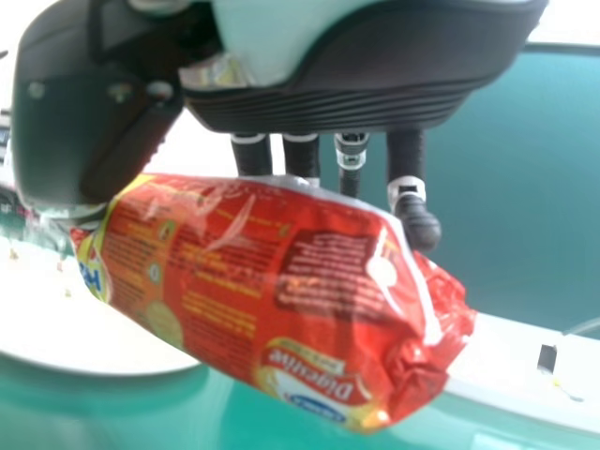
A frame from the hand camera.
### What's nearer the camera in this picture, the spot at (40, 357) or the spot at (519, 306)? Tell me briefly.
The nearer one is the spot at (40, 357).

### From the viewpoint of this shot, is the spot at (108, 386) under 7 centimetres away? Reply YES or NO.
NO

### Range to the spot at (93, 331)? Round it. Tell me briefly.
About 23 centimetres from the camera.

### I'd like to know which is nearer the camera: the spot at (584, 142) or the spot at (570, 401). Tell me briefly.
The spot at (570, 401), by the look of it.

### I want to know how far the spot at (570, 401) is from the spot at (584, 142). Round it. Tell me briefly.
35 centimetres

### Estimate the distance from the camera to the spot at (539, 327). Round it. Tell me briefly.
Maybe 39 centimetres.

